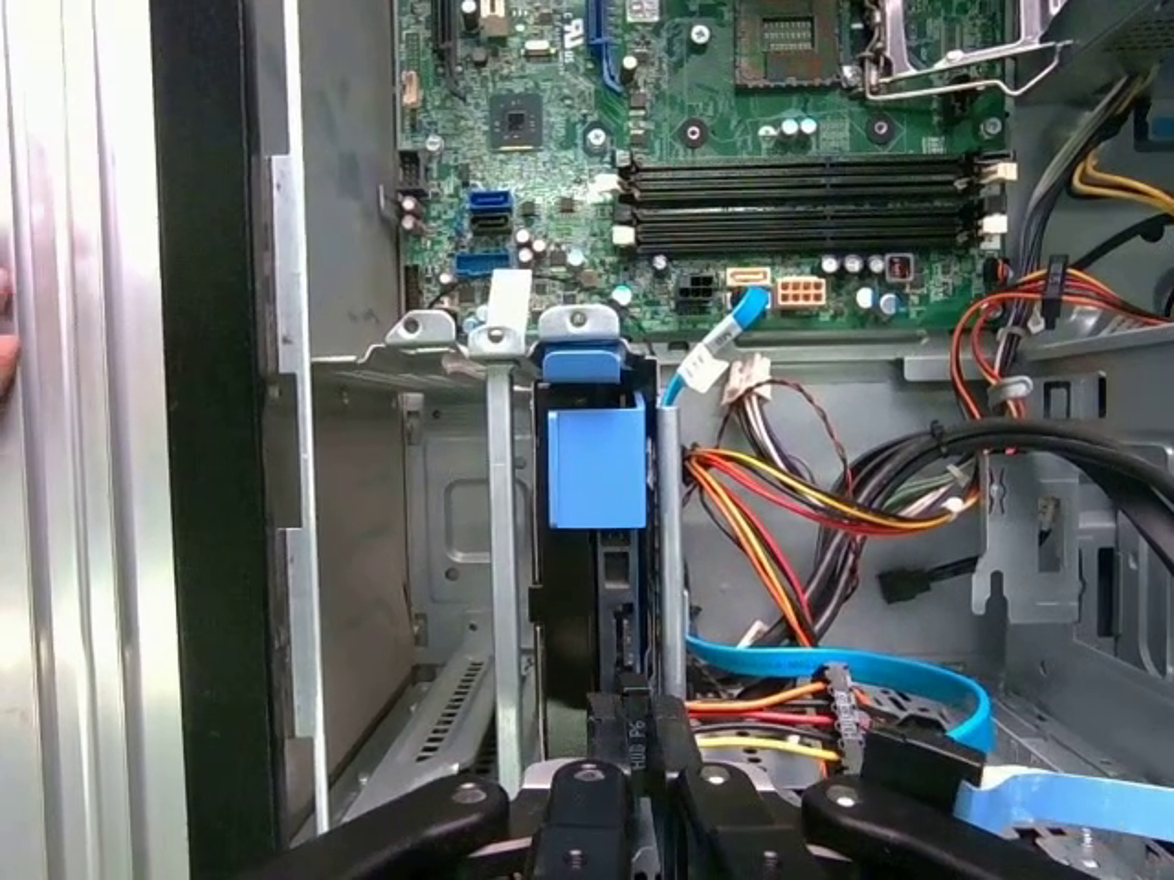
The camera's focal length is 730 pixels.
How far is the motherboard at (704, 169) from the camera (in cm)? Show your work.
Real span ≈ 23.2 cm
Endpoints: (398, 169), (989, 169)
Span in pixels = 989 - 398 = 591 px
Distance = focal length · real span / span in pixels = 730 · 23.2 / 591 = 28.7 cm
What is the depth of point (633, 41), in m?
0.293
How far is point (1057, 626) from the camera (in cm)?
26.6
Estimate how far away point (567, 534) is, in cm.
16.3
